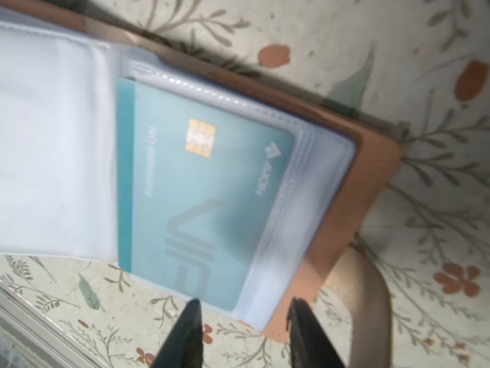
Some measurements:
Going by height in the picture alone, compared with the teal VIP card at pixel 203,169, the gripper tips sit lower.
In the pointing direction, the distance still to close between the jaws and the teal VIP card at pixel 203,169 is 20 mm.
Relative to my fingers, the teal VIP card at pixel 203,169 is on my left.
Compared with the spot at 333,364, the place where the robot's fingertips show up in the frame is higher.
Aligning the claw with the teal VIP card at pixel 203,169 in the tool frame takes 13 mm left and 40 mm up.
